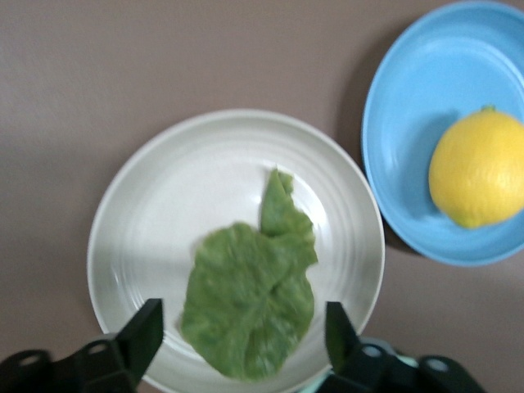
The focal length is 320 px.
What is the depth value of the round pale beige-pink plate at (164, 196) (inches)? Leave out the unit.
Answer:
8.1
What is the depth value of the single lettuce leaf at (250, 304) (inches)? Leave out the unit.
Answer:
8.7
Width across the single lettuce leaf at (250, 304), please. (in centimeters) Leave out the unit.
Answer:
11.5
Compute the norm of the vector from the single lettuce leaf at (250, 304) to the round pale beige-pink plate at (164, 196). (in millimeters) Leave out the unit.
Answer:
94
